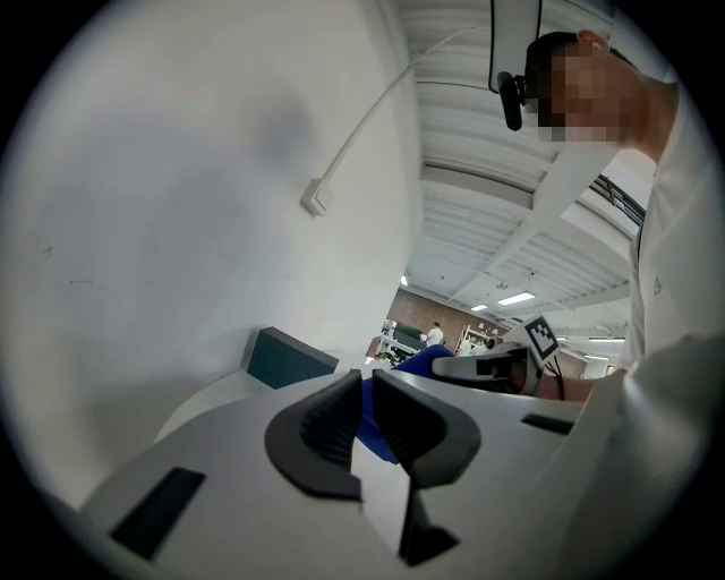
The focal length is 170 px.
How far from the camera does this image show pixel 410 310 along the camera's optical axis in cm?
479.9

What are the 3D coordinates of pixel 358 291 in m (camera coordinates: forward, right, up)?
(1.052, -0.029, -0.023)

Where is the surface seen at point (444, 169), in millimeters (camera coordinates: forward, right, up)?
(1312, 757, 1106)

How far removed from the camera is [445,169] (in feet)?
4.297

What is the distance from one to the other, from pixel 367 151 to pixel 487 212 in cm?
167.3

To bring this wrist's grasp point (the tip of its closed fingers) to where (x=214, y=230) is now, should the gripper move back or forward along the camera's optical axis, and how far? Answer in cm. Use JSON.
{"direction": "forward", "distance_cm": 16.1}

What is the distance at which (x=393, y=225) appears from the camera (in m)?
1.210

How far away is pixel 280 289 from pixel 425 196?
1.969 meters

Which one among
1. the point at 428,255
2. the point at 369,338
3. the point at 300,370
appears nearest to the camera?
the point at 300,370

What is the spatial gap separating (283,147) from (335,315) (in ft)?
2.438

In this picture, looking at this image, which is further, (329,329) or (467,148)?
(467,148)

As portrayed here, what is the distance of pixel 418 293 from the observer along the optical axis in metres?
4.801

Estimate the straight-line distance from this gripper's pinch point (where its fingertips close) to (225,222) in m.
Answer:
0.392

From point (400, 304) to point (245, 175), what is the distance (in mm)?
4865

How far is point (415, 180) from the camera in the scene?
52.20 inches

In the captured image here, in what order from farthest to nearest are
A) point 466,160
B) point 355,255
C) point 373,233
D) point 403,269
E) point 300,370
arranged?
point 403,269
point 466,160
point 373,233
point 355,255
point 300,370

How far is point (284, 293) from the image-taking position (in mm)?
516

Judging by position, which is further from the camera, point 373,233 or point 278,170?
point 373,233

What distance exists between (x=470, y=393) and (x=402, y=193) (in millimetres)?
1337

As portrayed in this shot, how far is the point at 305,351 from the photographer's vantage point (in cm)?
42.5

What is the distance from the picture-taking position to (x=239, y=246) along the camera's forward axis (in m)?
0.334

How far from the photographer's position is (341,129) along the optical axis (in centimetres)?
44.1

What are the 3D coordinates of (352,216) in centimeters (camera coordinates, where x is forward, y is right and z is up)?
(70.8, -4.5, 30.9)

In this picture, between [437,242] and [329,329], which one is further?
[437,242]

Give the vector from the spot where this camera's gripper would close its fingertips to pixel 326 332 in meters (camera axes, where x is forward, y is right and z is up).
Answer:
(0.747, -0.197, -0.178)

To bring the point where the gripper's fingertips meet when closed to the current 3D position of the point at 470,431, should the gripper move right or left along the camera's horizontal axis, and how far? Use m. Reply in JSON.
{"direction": "right", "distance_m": 0.030}

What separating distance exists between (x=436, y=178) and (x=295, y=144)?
144.2 centimetres
